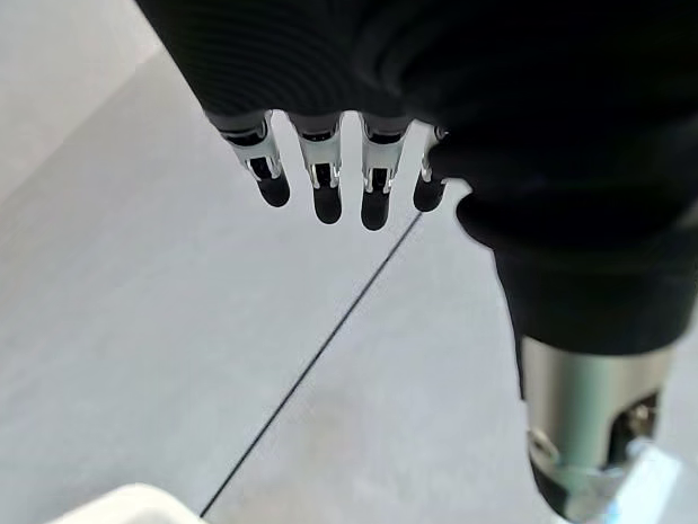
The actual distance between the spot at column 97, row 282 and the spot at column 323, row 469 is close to 579 millimetres.
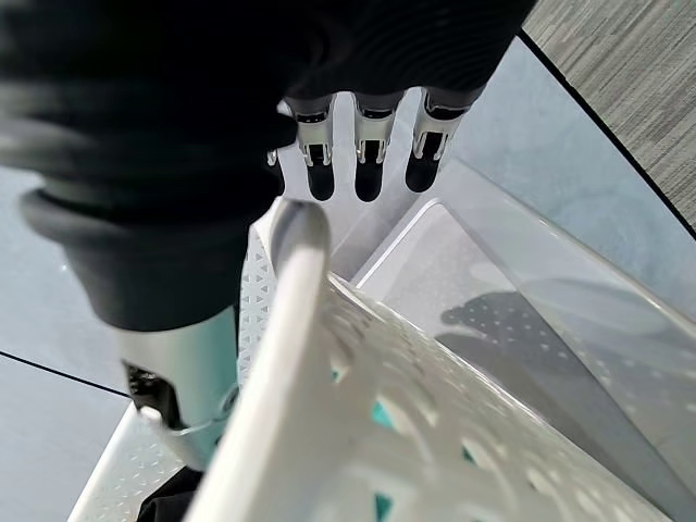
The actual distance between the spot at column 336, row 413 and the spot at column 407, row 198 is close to 333 millimetres.
